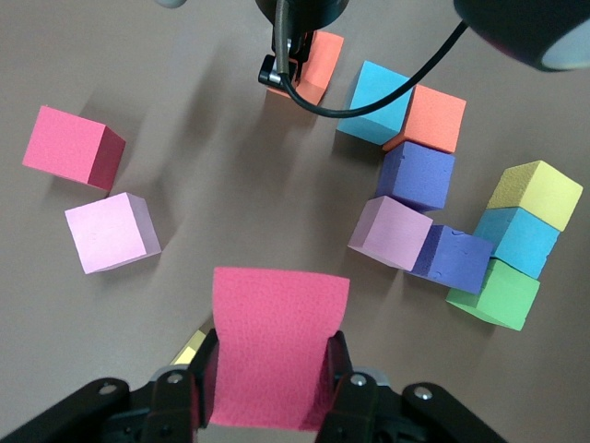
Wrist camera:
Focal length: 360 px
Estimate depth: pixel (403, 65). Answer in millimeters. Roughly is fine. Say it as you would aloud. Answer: four hundred forty-two millimetres
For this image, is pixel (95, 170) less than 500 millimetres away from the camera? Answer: yes
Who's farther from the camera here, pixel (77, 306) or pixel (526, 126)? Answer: pixel (526, 126)
